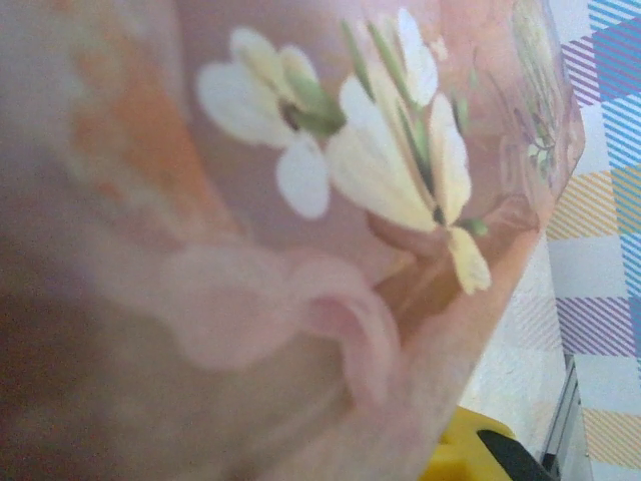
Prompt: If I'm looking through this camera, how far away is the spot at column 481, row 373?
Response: Roughly 304mm from the viewpoint.

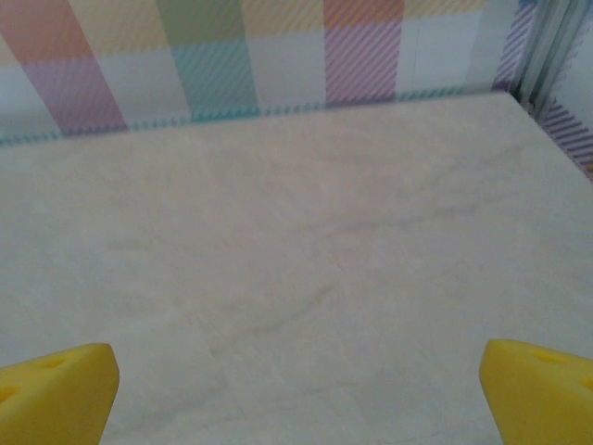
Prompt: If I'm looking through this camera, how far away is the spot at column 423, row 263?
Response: Roughly 274mm from the viewpoint.

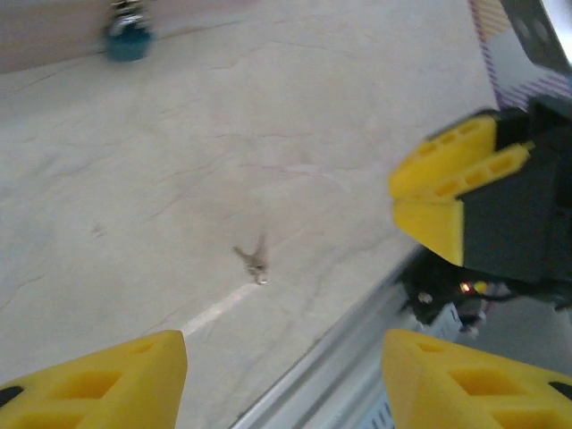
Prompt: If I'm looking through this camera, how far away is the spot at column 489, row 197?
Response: Roughly 142mm from the viewpoint.

